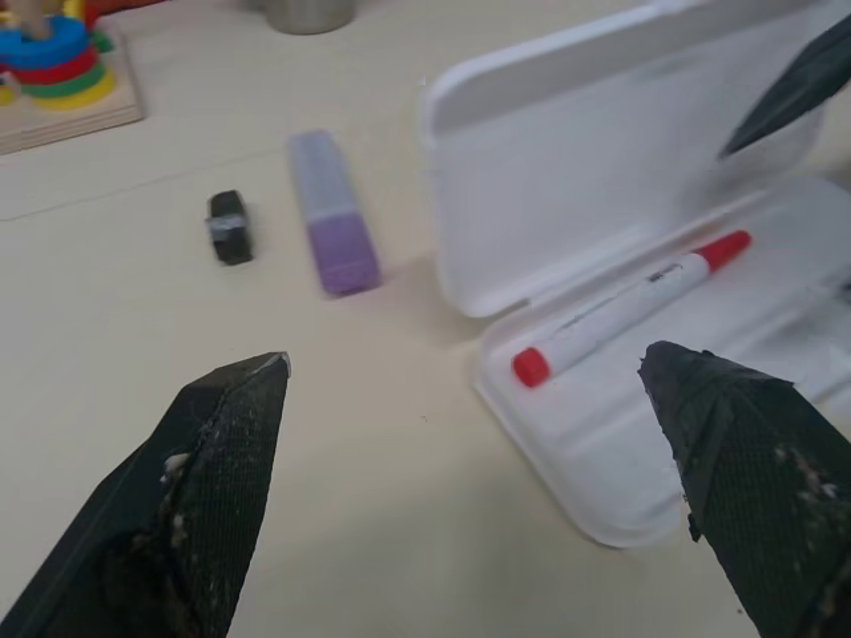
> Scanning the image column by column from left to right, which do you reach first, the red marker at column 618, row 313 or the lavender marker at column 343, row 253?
the lavender marker
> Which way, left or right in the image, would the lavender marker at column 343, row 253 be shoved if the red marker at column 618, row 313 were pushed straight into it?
left
